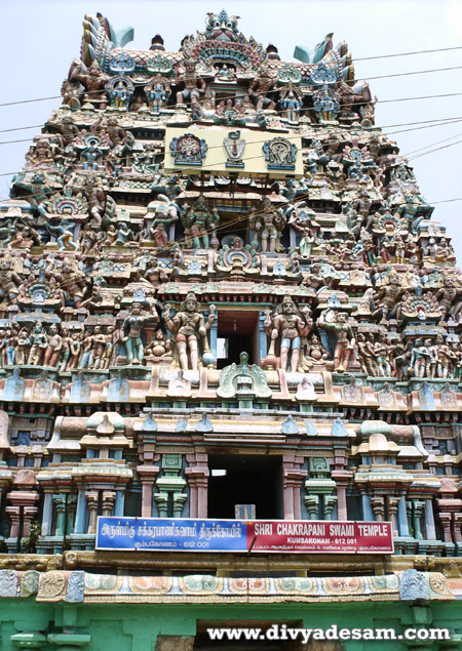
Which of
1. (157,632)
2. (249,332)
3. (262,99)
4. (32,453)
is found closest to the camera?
(157,632)

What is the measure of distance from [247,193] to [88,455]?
13.0 meters

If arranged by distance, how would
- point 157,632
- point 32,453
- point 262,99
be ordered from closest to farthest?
point 157,632 → point 32,453 → point 262,99

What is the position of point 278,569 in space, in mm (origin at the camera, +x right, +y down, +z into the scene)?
(1053, 5390, 15555)

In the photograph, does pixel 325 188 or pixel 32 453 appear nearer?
pixel 32 453

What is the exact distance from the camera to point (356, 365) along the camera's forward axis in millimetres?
21156

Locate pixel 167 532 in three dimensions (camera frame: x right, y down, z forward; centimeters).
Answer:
(-135, 444, 1509)

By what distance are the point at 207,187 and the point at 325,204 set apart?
4814 mm

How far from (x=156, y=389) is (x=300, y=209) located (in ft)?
33.6

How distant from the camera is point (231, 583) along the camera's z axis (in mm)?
13828

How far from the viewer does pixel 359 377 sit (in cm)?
2080

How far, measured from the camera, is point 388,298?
2341 cm

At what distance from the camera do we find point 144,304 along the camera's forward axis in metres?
21.2

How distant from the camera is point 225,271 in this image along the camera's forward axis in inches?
899

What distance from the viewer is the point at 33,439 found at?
19.5m

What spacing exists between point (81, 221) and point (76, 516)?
1197 cm

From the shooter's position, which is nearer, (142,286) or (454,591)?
(454,591)

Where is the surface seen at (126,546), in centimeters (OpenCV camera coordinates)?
(-222, 472, 1501)

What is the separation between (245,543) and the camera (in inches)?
593

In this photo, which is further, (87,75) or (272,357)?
(87,75)

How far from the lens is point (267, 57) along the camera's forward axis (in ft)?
117

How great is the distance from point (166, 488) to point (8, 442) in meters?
4.88

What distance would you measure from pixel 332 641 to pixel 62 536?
6654mm
